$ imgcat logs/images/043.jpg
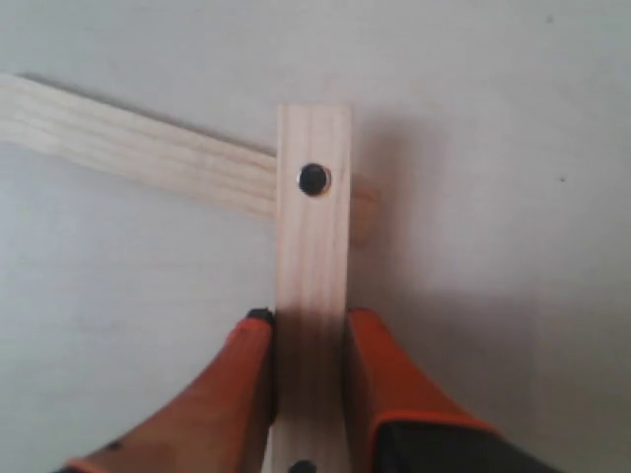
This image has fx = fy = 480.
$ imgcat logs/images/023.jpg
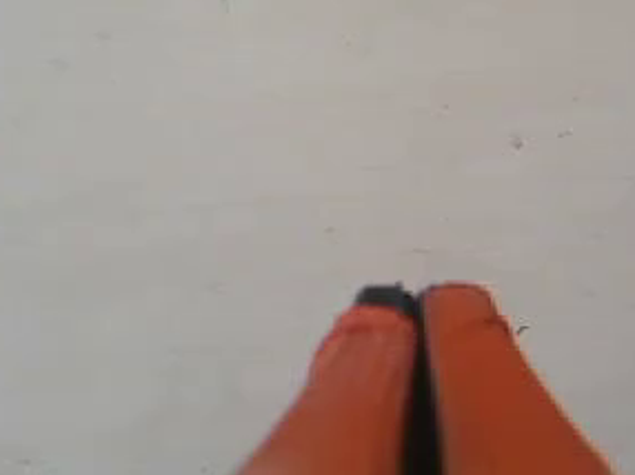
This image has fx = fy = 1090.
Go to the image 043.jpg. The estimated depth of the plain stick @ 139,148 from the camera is 13.0 centimetres.
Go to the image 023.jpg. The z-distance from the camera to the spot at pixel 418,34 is 47.4 centimetres.
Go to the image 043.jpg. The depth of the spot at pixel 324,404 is 9.1 centimetres.
